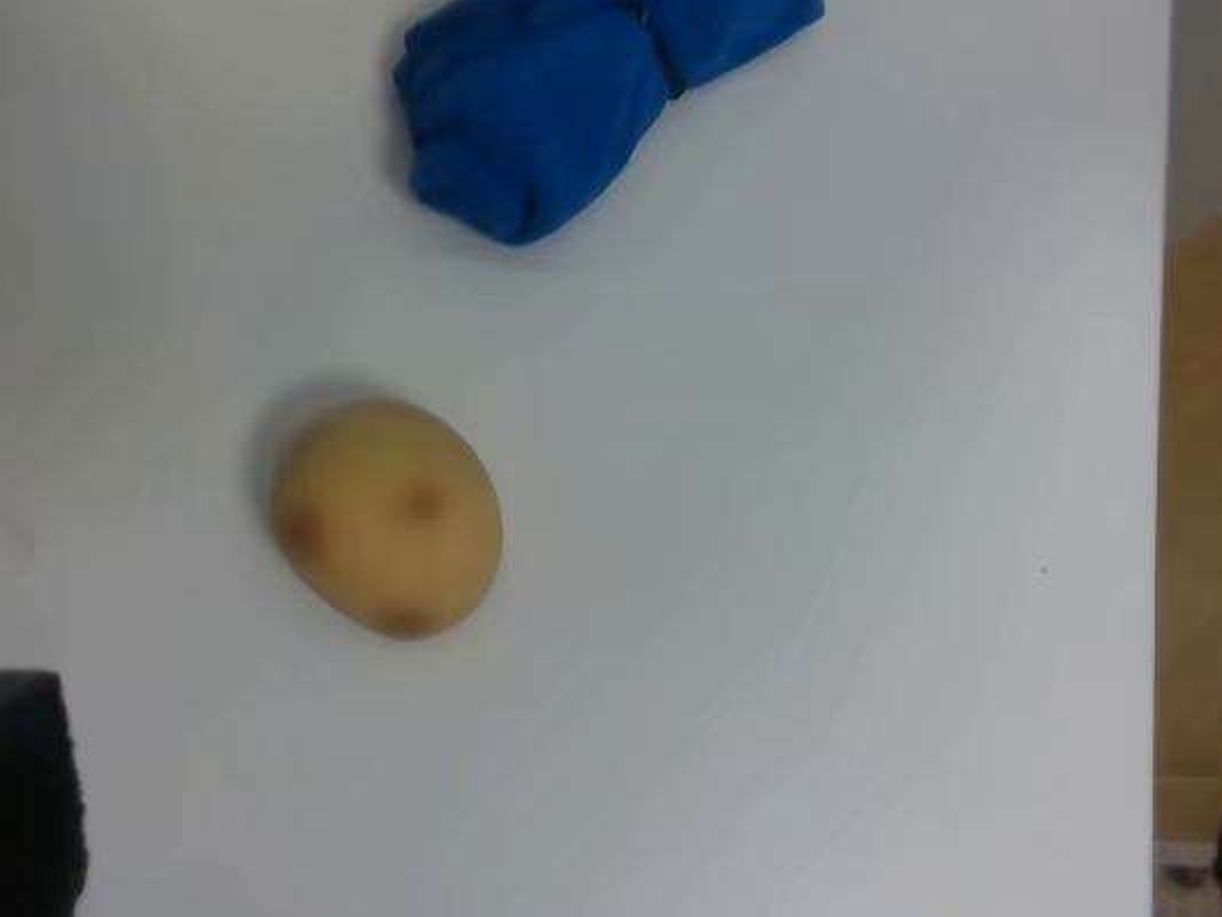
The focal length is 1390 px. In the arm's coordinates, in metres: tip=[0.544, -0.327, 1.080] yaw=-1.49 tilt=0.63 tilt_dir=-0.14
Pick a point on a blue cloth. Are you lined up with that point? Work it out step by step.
Blue cloth: at (530, 81)
Spot straight below the gripper: (472, 760)
Offset right in the picture ≈ 0.011 m
Offset up in the picture ≈ 0.203 m
Picture right, in the arm's axes = (cos(yaw), sin(yaw)) = (cos(-1.49), sin(-1.49)) = (0.081, -0.997)
Picture up, in the arm's axes = (-sin(yaw), cos(yaw)) = (0.997, 0.081)
Move = offset right × picture right + offset up × picture up = 0.011 × (0.081, -0.997) + 0.203 × (0.997, 0.081) = (0.203, 0.005) m
Target = tip + move = (0.544, -0.327) + (0.203, 0.005) = (0.747, -0.322) m
Distance to move = √(0.203² + 0.005²) = 0.203 m
Lined up (within 0.02 m)? 0.203 ≥ 0.02, so no
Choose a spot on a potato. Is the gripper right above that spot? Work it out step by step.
Potato: at (386, 520)
Spot straight below the gripper: (472, 760)
Offset right in the picture ≈ -0.029 m
Offset up in the picture ≈ 0.068 m
Picture right, in the arm's axes = (cos(yaw), sin(yaw)) = (cos(-1.49), sin(-1.49)) = (0.081, -0.997)
Picture up, in the arm's axes = (-sin(yaw), cos(yaw)) = (0.997, 0.081)
Move = offset right × picture right + offset up × picture up = -0.029 × (0.081, -0.997) + 0.068 × (0.997, 0.081) = (0.065, 0.034) m
Target = tip + move = (0.544, -0.327) + (0.065, 0.034) = (0.609, -0.293) m
Distance to move = √(0.065² + 0.034²) = 0.073 m
Lined up (within 0.02 m)? 0.073 ≥ 0.02, so no
